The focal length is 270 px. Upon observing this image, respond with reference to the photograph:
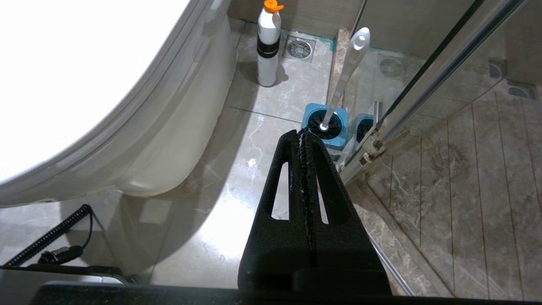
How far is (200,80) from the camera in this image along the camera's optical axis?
2.009 ft

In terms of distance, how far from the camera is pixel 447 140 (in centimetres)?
78.7

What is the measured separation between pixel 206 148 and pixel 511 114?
940 millimetres

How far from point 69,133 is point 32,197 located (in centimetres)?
9.5

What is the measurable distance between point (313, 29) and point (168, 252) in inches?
31.79

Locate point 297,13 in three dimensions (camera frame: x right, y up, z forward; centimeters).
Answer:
(8.7, 44.4, 88.5)

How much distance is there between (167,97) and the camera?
401 millimetres

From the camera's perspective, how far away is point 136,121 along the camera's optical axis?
1.170ft

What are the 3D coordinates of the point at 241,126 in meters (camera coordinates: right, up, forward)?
(-0.084, 0.072, 0.787)

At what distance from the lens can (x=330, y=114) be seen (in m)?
0.573

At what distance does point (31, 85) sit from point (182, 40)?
0.188m

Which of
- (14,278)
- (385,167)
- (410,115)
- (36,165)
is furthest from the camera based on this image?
(385,167)

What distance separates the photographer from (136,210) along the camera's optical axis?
68.4cm

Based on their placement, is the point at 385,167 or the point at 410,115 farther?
the point at 385,167

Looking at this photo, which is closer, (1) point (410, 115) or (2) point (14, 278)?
(1) point (410, 115)

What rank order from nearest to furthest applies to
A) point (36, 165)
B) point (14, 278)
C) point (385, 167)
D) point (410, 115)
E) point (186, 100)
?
point (36, 165), point (410, 115), point (14, 278), point (186, 100), point (385, 167)

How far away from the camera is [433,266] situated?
64.9 centimetres

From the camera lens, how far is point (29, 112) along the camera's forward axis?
0.297m

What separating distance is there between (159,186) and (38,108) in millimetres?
376

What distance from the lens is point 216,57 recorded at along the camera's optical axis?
65.6 centimetres

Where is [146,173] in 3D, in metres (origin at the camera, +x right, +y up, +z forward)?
(-0.263, -0.047, 0.583)

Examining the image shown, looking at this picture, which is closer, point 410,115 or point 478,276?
point 410,115

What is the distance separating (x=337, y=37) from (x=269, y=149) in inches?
17.75
